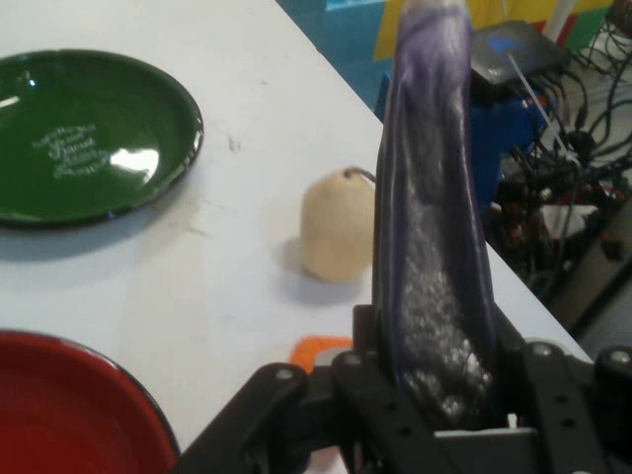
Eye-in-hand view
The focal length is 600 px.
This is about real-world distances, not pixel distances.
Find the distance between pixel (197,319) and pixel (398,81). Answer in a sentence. My estimate is 11.4 inches.
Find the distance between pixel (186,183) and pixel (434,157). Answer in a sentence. My estimate is 14.7 inches.
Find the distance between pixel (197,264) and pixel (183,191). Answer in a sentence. My estimate is 3.2 inches.
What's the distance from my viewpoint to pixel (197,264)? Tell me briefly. Looks like 18.0 inches.
